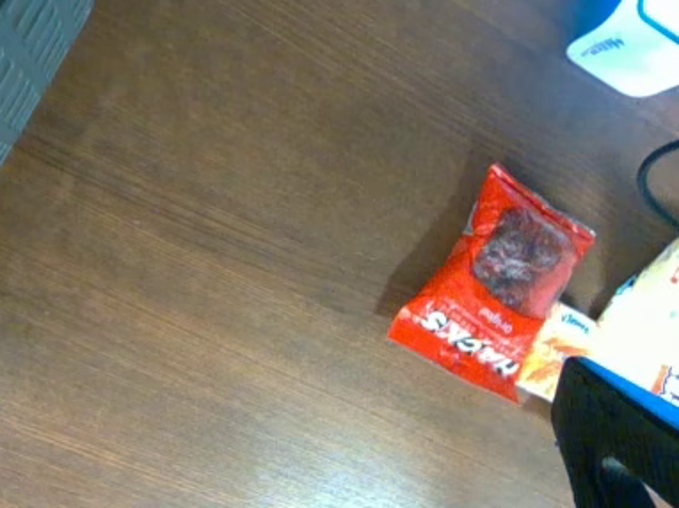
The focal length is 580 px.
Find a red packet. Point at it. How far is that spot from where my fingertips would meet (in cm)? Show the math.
Where the fingertips would meet: pixel (270, 394), depth ≈ 9.5 cm
Red packet: pixel (470, 324), depth ≈ 44.7 cm
Forward = object depth − fingertip depth = 44.7 − 9.5 = 35.2 cm
Right of the fingertips ≈ 15.1 cm
Down from the fingertips ≈ 7.0 cm
Distance = √(forward² + right² + down²) = √(35.2² + 15.1² + 7.0²) = 38.9 cm
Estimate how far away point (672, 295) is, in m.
0.465
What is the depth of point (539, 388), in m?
0.468
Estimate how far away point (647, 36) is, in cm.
45.2
